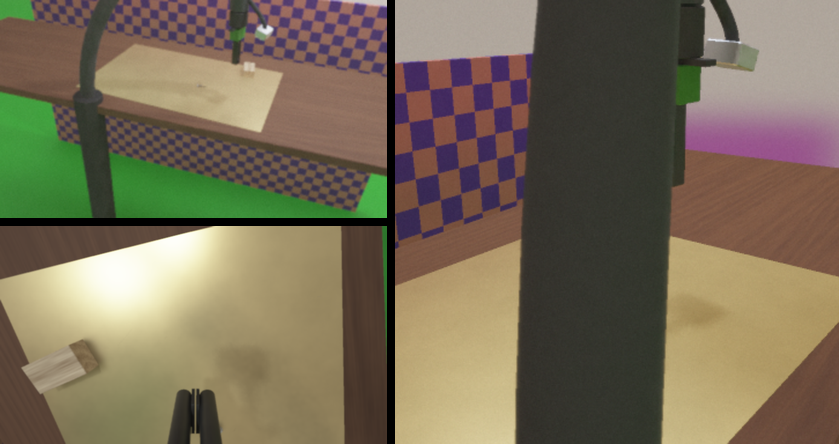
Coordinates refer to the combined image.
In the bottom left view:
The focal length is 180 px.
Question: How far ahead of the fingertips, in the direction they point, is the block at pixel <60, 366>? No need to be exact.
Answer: approximately 9 cm

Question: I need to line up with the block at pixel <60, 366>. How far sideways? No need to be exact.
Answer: left by 16 cm

